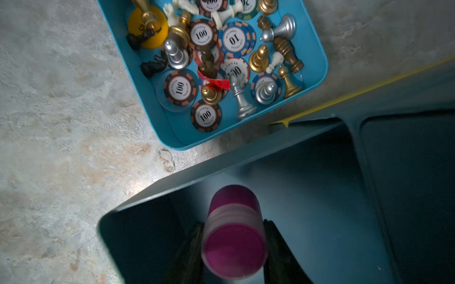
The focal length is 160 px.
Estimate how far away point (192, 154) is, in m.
0.21
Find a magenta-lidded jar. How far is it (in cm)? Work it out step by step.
Pixel: (239, 231)
Edges: (203, 232), (264, 232)
Size in the image = 264 - 203 = 61 px
True size ≈ 2.5 cm
Distance from the camera = focal length · true size / size in the image = 160 · 2.5 / 61 = 6.6 cm
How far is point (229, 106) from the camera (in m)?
0.21
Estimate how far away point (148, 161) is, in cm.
21.1
